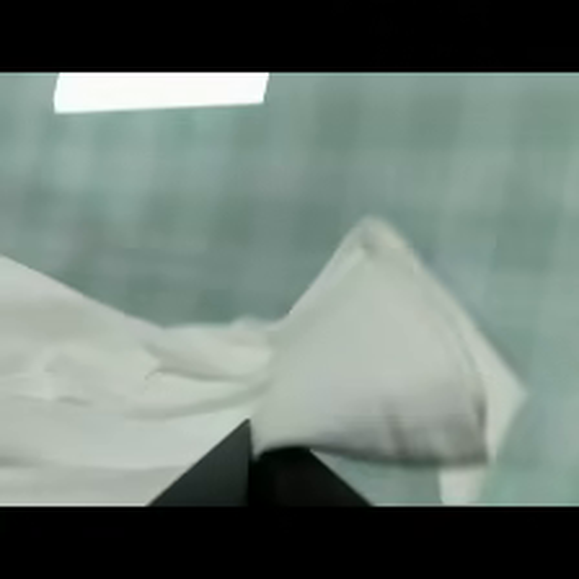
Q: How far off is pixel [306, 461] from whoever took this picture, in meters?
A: Its depth is about 0.157 m.
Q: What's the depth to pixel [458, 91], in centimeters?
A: It's about 44.0 cm away.
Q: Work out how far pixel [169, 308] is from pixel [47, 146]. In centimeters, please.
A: Just about 23.7 cm.
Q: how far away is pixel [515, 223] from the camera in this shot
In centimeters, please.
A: About 41.9 cm from the camera.
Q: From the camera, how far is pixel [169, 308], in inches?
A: Looks like 20.7 in.
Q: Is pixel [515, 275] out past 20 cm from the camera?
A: yes
